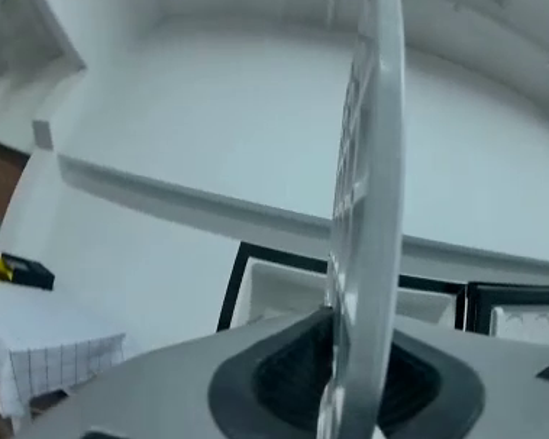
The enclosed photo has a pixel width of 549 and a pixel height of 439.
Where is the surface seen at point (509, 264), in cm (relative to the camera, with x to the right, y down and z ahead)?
(127.8, 29.7, 77.6)

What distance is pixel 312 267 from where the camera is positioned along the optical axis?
1.197 feet

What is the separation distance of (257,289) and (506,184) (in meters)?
1.483

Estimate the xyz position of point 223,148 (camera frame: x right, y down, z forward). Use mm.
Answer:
(-281, -374, 1169)

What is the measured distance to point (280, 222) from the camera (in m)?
1.125

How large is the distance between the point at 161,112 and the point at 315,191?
1.136m

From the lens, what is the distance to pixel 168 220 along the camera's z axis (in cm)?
118.0

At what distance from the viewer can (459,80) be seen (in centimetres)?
107.9

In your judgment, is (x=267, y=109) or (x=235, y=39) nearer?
(x=267, y=109)

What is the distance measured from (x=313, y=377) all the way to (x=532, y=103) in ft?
8.662

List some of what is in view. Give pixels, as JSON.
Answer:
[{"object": "shelf", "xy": [370, 190]}]

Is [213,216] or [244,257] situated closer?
[244,257]

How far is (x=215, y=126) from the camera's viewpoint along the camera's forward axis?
122.1 cm

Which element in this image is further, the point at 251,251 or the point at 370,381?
the point at 251,251

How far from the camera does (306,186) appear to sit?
1036mm

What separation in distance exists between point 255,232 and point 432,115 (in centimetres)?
127.5

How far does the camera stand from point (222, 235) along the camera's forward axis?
115.1cm

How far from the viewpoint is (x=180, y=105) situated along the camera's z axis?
1319 millimetres
